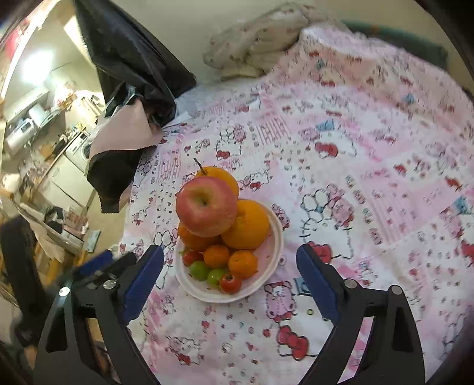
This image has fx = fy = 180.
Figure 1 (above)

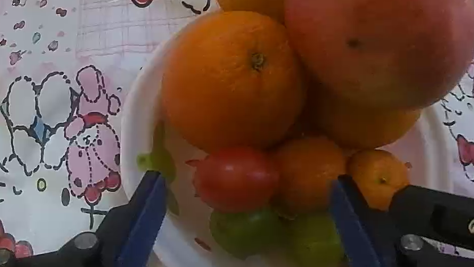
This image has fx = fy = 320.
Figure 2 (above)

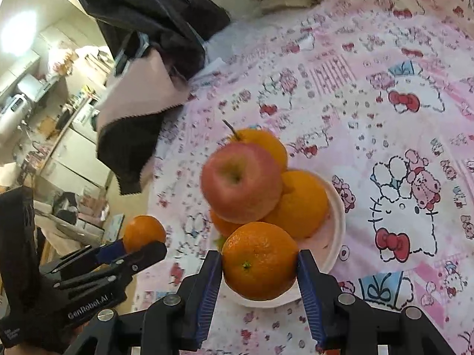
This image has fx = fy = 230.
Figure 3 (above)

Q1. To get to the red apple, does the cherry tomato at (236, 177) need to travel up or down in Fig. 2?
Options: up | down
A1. up

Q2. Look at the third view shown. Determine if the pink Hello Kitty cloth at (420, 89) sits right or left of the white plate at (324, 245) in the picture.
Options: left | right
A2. right

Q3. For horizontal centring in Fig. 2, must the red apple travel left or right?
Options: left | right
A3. left

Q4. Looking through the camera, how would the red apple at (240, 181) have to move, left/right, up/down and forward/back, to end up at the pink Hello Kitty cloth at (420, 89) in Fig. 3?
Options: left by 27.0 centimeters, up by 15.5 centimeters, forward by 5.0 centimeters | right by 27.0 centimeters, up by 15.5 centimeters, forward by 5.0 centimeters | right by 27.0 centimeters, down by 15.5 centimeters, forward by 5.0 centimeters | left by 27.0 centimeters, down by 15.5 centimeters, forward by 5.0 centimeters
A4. right by 27.0 centimeters, up by 15.5 centimeters, forward by 5.0 centimeters

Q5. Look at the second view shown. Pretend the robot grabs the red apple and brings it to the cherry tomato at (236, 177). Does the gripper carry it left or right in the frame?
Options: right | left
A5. left

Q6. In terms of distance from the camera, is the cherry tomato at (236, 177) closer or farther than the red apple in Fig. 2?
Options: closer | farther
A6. farther

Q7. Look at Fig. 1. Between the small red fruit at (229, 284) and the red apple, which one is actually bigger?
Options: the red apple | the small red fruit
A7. the red apple

